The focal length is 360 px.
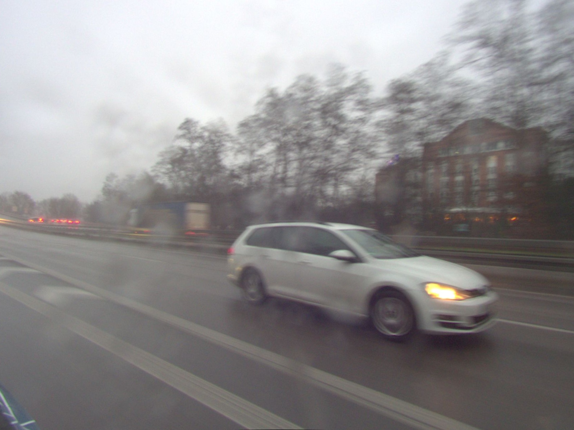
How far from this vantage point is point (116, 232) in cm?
2880

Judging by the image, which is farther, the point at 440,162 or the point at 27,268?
the point at 440,162

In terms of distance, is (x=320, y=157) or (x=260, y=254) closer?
(x=260, y=254)

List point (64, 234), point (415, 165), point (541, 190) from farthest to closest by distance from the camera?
point (64, 234) → point (415, 165) → point (541, 190)

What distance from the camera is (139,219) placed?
158 feet

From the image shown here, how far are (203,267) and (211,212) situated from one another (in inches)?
1124

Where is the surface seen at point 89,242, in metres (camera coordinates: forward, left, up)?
(29.02, 16.09, -2.15)

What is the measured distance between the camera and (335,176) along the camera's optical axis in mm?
35734

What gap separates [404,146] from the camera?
3414 centimetres

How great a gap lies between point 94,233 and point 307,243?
3081 cm

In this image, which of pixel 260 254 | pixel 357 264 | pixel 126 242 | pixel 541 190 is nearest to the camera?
pixel 357 264

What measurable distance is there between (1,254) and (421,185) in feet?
94.0

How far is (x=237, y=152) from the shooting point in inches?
2471

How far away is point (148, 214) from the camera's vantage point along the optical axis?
4612cm

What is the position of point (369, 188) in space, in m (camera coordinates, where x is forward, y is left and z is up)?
(39.26, -9.06, 2.84)

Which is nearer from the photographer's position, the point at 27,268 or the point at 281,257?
the point at 281,257

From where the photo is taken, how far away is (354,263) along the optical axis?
219 inches

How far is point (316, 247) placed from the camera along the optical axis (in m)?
5.78

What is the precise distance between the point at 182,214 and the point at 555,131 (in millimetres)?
34751

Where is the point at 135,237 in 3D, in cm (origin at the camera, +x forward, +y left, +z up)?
(2511, 1068, -157)

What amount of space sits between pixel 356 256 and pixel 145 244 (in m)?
21.3

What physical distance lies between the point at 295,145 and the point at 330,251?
138 feet

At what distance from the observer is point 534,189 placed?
23.8 m
